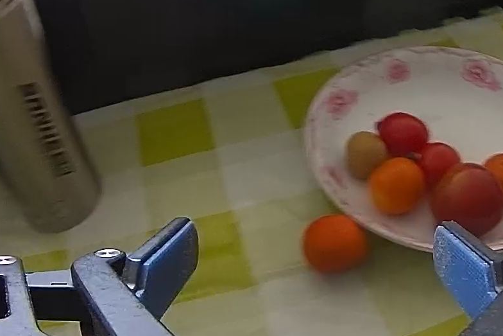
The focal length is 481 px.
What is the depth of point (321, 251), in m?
0.244
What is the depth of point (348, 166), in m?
0.300
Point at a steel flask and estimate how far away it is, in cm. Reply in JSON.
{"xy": [0, 96], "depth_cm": 21.1}
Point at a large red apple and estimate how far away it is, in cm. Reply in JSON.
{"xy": [468, 199], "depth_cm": 24.8}
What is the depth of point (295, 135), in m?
0.345
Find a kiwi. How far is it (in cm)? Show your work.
Position in the image: (364, 154)
Opposite edges: (347, 169), (379, 137)
Size in the image = sqrt((379 - 347)^2 + (169 - 137)^2) = 45 px
Real size ≈ 2.8 cm
Depth = focal length * real size / size in the image = 481 * 2.8 / 45 = 29.9 cm
